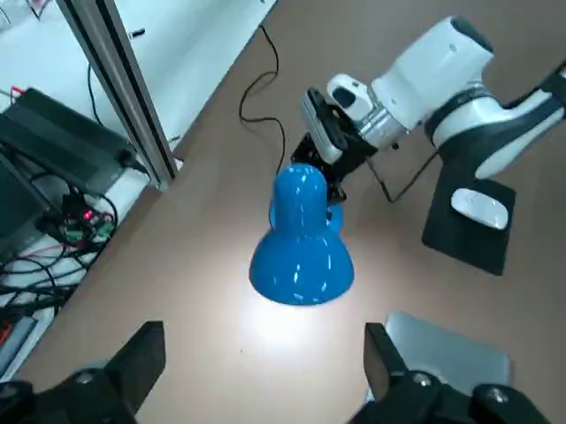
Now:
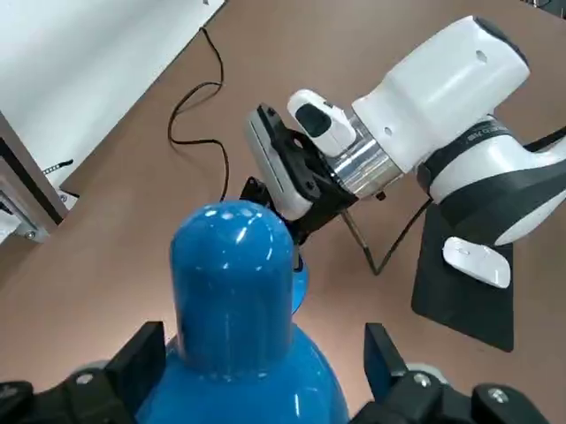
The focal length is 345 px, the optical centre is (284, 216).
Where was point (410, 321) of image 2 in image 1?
[419, 249]
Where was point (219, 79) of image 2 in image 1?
[276, 67]
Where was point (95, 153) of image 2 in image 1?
[190, 130]
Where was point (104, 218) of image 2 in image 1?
[201, 176]
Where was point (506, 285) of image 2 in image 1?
[503, 227]
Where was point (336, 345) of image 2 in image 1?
[362, 264]
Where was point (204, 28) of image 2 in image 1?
[262, 25]
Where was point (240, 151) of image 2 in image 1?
[292, 125]
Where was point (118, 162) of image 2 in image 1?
[207, 136]
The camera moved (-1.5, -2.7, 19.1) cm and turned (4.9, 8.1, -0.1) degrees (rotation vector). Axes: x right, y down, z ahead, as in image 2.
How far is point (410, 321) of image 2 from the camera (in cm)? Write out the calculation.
In image 1: (419, 249)
Lens distortion: small
Without the rotation = (419, 249) rotated by (-4.9, -8.1, 0.1) degrees = (366, 277)
Parallax in x = 366 − 410 = -44 px
Pixels from centre = 366 − 284 = 82 px
Depth = (focal length × move right − pixels from centre × move ahead) ÷ parallax = (345 × (-1.5) − 82 × 19.1) ÷ (-44) = (-517.5 − 1566.2) ÷ (-44) = -2083.7 ÷ (-44) = 47.4 cm
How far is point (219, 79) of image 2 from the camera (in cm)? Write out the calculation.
In image 1: (276, 67)
Lens distortion: small
Without the rotation = (276, 67) rotated by (-4.9, -8.1, 0.1) degrees = (228, 99)
Parallax in y = 99 − 79 = 20 px
Pixels from centre = 99 − 216 = -117 px
Depth = (focal length × move down − pixels from centre × move ahead) ÷ parallax = (345 × (-2.7) − (-117) × 19.1) ÷ 20 = (-931.5 − (-2234.7)) ÷ 20 = 1303.2 ÷ 20 = 65.2 cm
